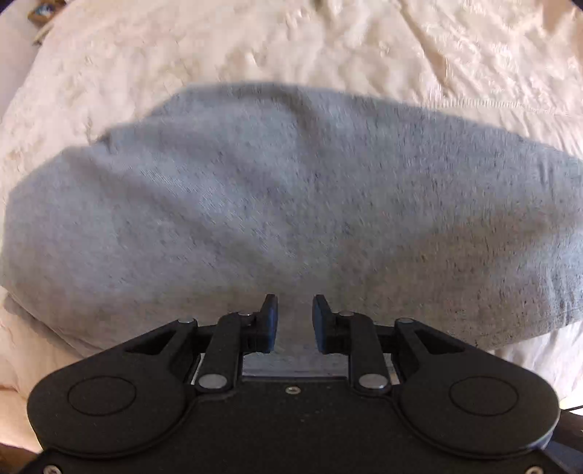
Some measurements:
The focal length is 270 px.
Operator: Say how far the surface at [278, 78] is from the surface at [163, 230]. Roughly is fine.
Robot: 18 cm
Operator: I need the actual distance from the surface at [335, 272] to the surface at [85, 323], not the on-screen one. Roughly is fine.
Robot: 25 cm
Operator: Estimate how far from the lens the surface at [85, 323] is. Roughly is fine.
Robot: 21 cm
